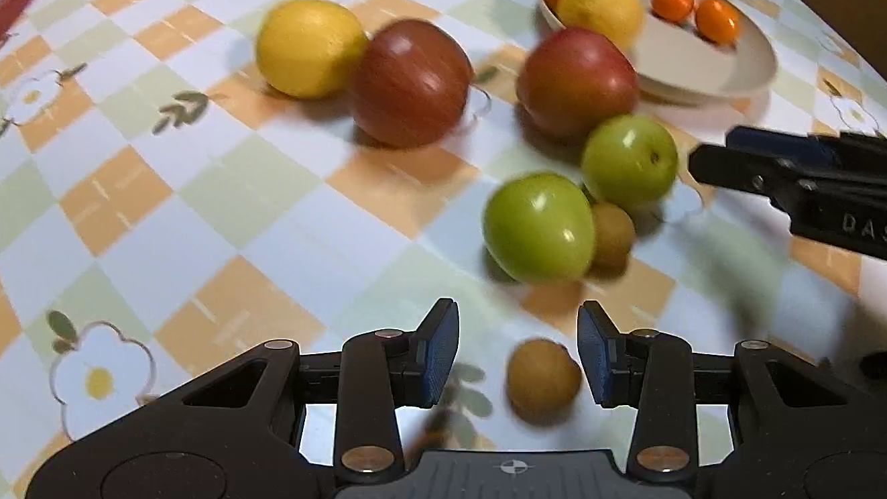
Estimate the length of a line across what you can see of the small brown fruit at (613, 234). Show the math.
Actual span ≈ 3.5 cm
Edge pixels: (612, 278), (615, 205)
Span in the image = √((615 − 612)² + (278 − 205)²) = 73 px
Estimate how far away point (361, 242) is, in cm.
21.5
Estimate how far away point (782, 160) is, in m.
0.188
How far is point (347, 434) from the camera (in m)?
0.067
